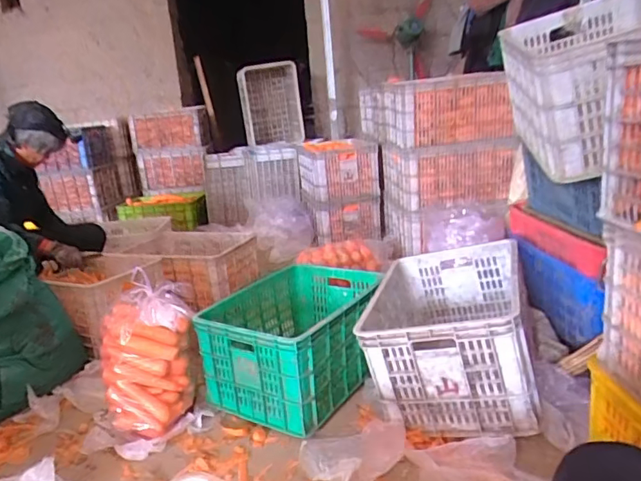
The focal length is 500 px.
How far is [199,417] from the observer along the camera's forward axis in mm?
1249

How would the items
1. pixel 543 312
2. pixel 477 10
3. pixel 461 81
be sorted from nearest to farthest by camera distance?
pixel 543 312, pixel 461 81, pixel 477 10

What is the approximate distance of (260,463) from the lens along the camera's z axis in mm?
1095

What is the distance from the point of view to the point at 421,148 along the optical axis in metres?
2.081

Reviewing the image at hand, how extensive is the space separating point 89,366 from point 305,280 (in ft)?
2.414

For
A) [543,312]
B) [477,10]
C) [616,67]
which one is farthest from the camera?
[477,10]

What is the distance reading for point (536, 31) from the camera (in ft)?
4.662

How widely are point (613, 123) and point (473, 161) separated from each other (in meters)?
1.368

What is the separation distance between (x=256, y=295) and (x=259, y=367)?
33.0cm

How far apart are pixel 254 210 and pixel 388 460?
2014 millimetres

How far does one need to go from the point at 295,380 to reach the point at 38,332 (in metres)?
0.783

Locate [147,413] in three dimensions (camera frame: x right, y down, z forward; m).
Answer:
(-0.421, 0.420, 1.178)

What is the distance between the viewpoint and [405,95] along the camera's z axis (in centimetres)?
208.2

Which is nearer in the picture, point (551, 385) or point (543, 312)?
point (551, 385)

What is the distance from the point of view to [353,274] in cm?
152.5

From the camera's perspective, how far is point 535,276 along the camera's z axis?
4.937 ft

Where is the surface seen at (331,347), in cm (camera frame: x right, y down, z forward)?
(2.6, 26.7, 124.9)

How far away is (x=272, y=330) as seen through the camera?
1.539 metres

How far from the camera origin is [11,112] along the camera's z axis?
74.39 inches

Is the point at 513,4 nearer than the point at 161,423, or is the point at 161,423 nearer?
the point at 161,423

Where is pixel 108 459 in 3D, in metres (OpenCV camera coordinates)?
(-0.503, 0.519, 1.145)

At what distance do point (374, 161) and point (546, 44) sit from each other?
3.905 feet

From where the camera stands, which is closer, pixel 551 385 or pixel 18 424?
pixel 551 385
